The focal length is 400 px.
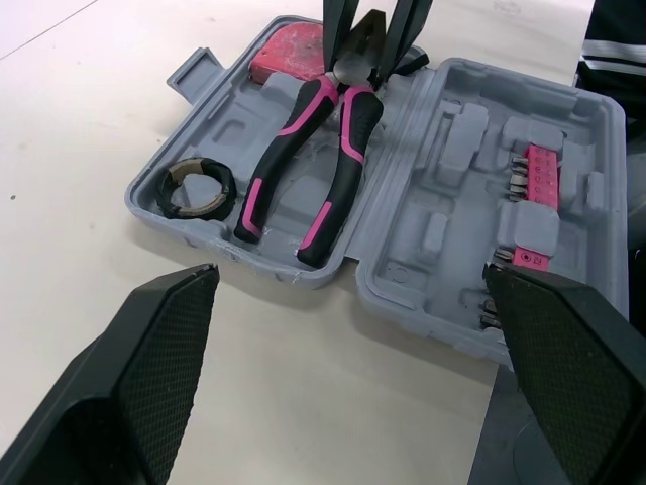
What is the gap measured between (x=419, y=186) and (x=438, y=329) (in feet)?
0.28

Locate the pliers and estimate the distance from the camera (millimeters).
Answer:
[343,153], 207 millimeters

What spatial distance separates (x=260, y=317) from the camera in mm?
182

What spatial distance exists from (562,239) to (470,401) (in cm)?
10.1

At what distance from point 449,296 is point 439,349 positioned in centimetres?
2.4

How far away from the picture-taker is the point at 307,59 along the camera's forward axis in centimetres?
27.1

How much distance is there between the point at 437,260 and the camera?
0.626ft

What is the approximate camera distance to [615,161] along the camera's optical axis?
0.733 ft

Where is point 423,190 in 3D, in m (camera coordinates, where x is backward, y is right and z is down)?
(-0.213, 0.055, -0.029)

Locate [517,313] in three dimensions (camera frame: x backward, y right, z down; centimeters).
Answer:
(-8.7, 4.3, 1.5)

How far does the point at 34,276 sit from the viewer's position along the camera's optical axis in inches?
7.58

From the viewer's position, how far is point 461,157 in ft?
0.73

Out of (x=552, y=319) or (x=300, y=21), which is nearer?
(x=552, y=319)

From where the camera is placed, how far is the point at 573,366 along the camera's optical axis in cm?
6.7

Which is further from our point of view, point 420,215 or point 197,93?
point 197,93

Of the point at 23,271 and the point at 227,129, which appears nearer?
the point at 23,271

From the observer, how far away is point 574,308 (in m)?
0.07

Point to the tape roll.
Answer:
[169, 194]

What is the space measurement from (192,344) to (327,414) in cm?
9.6
